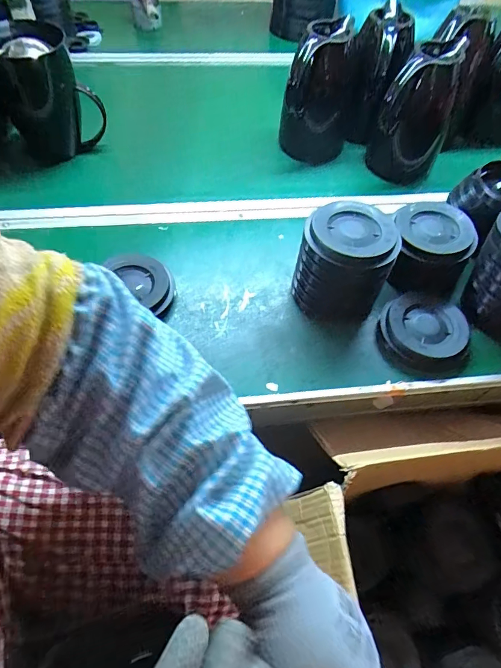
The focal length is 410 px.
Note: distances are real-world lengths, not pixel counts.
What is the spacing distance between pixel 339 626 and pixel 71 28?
1.266 meters

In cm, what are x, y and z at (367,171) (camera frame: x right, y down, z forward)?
(23.1, -32.1, 80.8)

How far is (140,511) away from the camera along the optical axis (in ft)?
0.763

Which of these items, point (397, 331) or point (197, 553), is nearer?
point (197, 553)

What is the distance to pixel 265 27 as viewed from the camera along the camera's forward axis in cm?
120.4

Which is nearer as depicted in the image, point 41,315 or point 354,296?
point 41,315

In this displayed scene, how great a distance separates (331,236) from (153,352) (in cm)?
35.0

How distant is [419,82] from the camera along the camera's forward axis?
0.663 meters

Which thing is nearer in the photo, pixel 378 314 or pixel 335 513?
pixel 335 513

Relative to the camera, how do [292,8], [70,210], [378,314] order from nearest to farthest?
[378,314] < [70,210] < [292,8]

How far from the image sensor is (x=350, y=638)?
9.21 inches

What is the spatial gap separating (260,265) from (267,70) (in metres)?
0.670

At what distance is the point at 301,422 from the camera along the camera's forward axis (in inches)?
26.52

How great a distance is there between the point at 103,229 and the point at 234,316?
26.9cm

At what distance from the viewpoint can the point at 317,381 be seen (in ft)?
1.745

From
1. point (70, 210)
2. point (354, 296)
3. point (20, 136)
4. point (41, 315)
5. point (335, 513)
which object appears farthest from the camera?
point (20, 136)

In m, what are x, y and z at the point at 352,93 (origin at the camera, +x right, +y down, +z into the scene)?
(0.186, -0.438, 0.744)

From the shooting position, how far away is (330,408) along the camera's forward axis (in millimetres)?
664

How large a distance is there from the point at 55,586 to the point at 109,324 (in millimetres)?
220

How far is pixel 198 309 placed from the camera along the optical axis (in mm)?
586

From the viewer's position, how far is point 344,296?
535mm

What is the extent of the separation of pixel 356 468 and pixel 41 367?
0.406 meters

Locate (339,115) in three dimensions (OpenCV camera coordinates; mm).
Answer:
(168, -412, 769)
